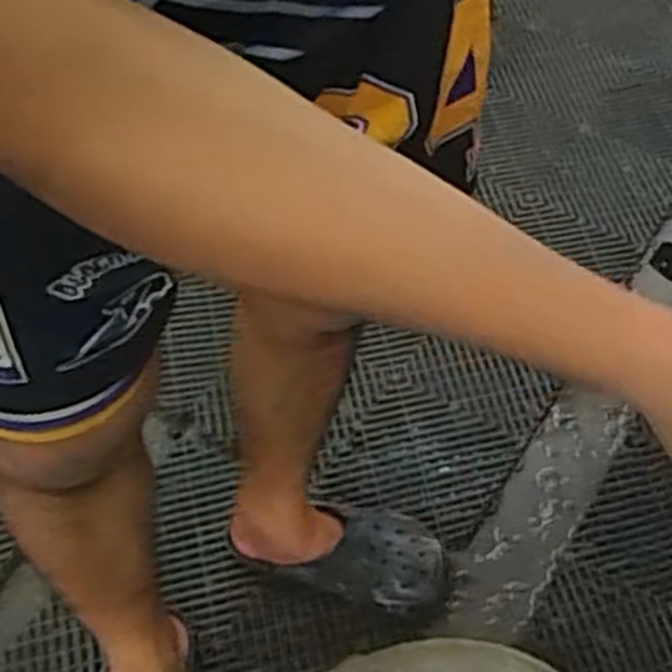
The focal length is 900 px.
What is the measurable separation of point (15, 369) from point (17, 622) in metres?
0.587

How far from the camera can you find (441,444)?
1145 millimetres

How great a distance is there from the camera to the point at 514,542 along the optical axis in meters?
1.055

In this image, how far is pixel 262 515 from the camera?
955 mm

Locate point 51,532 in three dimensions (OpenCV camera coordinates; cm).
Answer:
(-21.1, 15.3, 73.2)

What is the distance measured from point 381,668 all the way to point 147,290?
0.370 m

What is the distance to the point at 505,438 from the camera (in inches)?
45.27

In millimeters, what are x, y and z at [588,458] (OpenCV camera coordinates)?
(330, 160, 1123)

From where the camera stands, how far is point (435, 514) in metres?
1.081

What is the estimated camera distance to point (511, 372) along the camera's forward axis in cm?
120.6

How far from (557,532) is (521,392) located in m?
0.209

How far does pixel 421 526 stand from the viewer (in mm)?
1044

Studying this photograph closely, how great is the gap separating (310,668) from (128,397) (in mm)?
513

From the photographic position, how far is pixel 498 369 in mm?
1213

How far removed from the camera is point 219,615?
3.405 ft

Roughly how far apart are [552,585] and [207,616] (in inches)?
15.54

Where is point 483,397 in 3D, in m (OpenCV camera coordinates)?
(0.202, 0.084, 1.192)
